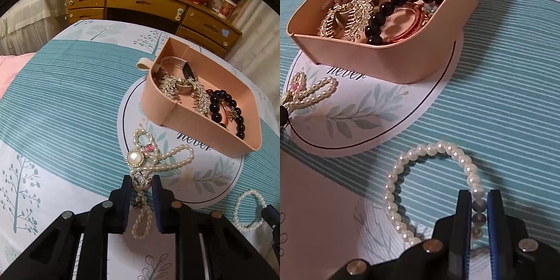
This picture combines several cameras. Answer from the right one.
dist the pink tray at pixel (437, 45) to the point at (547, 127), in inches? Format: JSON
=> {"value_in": 4}
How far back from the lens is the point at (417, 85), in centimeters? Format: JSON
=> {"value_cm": 19}
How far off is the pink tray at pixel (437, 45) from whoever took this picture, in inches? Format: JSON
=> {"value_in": 7}
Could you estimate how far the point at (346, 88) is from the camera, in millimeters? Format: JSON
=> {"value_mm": 216}
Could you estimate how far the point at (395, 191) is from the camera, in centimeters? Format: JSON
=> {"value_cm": 17}
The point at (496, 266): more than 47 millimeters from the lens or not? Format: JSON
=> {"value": true}
